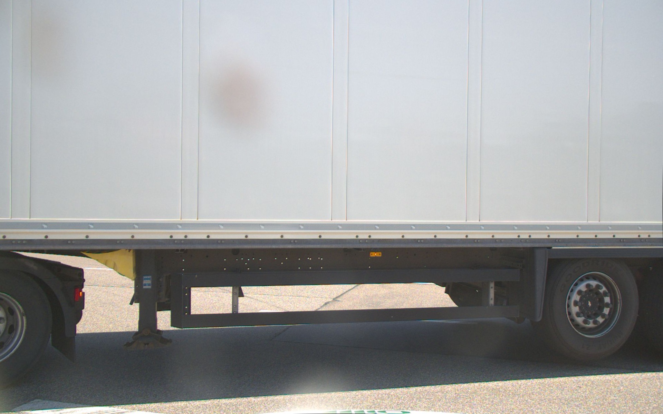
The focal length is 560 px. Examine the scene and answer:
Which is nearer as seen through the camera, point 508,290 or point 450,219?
point 450,219

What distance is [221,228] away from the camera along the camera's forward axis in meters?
4.44

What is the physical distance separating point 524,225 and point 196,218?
288 centimetres

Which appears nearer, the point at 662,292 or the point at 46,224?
the point at 46,224

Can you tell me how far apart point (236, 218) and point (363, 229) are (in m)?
1.10

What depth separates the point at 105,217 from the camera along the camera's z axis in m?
4.60

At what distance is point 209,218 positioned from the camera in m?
4.74

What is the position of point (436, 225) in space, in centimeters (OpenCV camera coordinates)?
(86, 18, 483)

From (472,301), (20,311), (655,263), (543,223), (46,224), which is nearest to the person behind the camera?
(46,224)

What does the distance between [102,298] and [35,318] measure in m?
0.81

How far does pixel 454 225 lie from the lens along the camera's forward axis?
487 cm

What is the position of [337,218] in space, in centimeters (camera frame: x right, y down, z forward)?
(0, 13, 498)

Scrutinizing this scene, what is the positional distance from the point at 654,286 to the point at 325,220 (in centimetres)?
365

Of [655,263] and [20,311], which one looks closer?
[20,311]

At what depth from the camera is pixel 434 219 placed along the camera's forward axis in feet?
16.9

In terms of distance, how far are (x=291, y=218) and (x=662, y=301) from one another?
12.2ft

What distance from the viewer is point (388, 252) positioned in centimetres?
481

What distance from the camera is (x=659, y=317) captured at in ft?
18.5

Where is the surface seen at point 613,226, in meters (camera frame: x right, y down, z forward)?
(2.54, 0.20, 5.14)

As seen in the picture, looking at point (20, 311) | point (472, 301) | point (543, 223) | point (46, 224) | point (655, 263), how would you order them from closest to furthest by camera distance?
point (46, 224) < point (20, 311) < point (543, 223) < point (655, 263) < point (472, 301)

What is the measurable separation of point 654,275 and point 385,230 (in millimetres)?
3190

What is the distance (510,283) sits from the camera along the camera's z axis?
5.60 meters

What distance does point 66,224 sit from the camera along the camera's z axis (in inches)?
166
